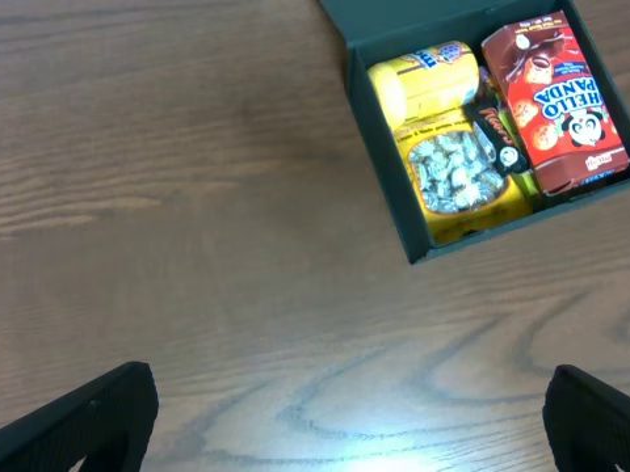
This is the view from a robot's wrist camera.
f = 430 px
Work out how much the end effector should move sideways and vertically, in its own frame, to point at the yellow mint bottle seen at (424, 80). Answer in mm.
right 65 mm; up 33 mm

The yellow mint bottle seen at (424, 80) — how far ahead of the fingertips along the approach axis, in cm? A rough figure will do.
30 cm

